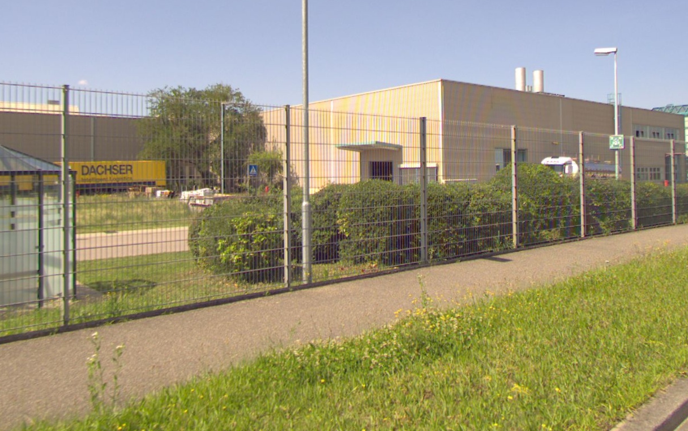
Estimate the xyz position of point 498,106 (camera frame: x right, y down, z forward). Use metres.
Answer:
(14.93, -10.16, 54.66)

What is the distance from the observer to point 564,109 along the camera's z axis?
2462 inches

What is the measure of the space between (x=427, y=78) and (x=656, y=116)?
145 ft

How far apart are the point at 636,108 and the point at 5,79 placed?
267ft

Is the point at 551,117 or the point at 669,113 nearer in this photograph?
the point at 551,117

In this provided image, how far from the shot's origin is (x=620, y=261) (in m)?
7.86

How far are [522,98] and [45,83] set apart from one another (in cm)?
5774

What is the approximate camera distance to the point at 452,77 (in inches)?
1969

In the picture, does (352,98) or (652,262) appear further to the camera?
(352,98)

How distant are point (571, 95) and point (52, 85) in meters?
65.8

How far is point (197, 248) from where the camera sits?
10397mm

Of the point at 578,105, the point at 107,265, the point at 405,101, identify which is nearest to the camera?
the point at 107,265

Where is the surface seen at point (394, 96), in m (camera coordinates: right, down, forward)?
(4.82, -11.00, 53.53)

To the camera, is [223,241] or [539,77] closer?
[223,241]

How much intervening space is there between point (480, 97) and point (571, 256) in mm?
45980

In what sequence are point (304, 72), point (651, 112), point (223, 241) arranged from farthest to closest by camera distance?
point (651, 112), point (223, 241), point (304, 72)

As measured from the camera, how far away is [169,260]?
15.1 meters

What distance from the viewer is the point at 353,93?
58.0 m

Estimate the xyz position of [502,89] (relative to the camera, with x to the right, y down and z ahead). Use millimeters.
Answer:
(15437, -11855, 55014)

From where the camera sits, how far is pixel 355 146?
55.6 metres

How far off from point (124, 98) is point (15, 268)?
569 centimetres

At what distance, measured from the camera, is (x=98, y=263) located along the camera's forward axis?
1480 centimetres

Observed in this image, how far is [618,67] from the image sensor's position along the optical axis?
25.9 metres
